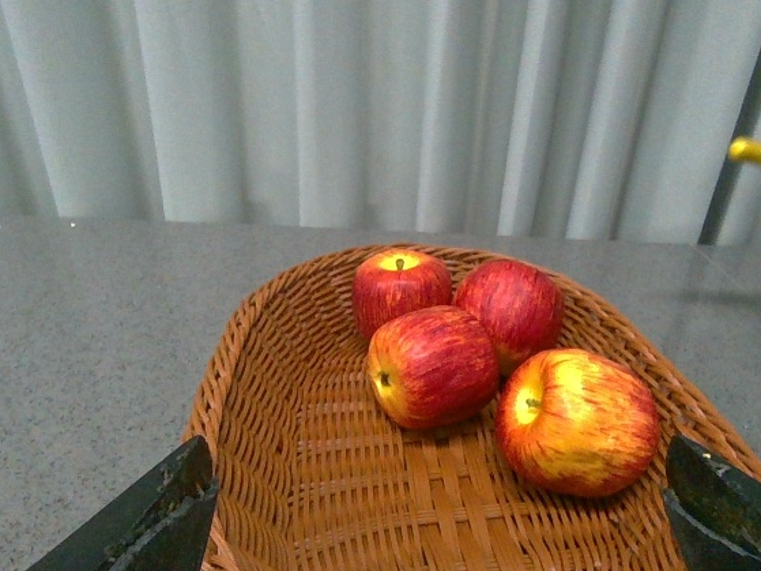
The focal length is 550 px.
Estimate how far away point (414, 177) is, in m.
0.638
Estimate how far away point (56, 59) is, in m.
0.568
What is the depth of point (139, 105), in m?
0.616
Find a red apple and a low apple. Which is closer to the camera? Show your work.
Red apple: at (576, 413), depth: about 23.6 cm
Low apple: at (398, 281), depth: about 33.8 cm
Comparison: 23.6 < 33.8
Closer: red apple
